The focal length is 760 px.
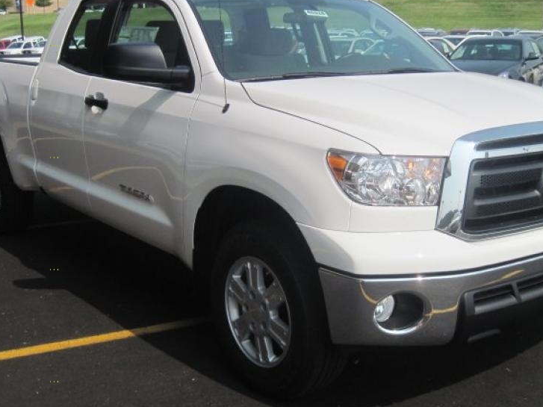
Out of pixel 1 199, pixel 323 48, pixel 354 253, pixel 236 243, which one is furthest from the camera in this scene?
pixel 1 199

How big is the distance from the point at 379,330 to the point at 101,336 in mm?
1951

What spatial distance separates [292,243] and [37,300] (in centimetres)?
238

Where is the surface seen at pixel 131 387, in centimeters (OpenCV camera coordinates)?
(-68, 90, 378)

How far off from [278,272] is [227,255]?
41 centimetres

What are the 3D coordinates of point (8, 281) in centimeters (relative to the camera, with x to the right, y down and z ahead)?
(-185, 55, 541)

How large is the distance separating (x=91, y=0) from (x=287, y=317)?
2942 mm

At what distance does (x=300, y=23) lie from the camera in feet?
14.9

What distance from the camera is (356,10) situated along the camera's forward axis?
16.3 feet

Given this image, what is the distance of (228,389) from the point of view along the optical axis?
12.3 feet

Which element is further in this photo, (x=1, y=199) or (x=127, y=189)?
(x=1, y=199)

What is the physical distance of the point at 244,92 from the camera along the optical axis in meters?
3.73

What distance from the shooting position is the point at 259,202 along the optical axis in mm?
3528

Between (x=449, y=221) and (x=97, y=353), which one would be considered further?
(x=97, y=353)

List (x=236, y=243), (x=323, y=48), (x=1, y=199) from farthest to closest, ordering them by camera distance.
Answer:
(x=1, y=199), (x=323, y=48), (x=236, y=243)

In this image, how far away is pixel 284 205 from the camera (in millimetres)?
3294

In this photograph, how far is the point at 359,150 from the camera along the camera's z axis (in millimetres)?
3117

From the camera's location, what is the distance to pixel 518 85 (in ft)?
13.5

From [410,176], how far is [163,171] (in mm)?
1533

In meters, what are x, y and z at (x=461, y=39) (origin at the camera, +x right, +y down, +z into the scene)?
(9.69, -8.39, 38.57)

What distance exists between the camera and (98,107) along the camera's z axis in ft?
15.4

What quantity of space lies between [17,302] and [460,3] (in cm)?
7512
